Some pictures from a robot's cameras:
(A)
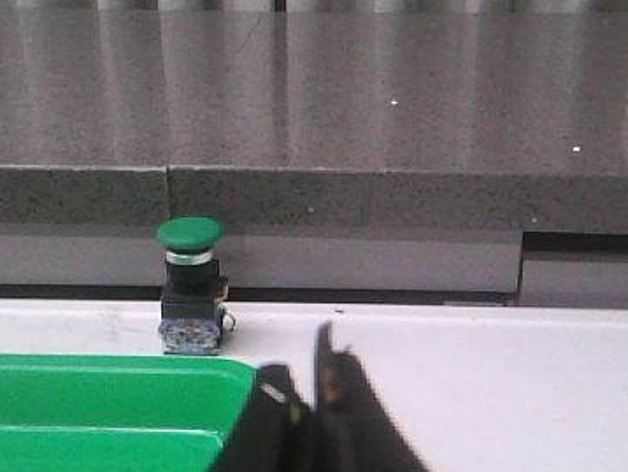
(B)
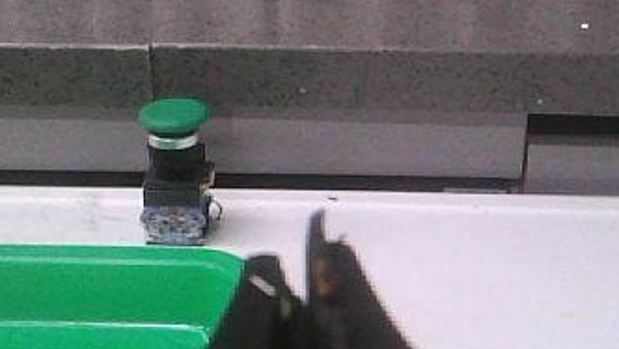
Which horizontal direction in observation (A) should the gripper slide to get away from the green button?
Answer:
right
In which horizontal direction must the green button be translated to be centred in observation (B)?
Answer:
right
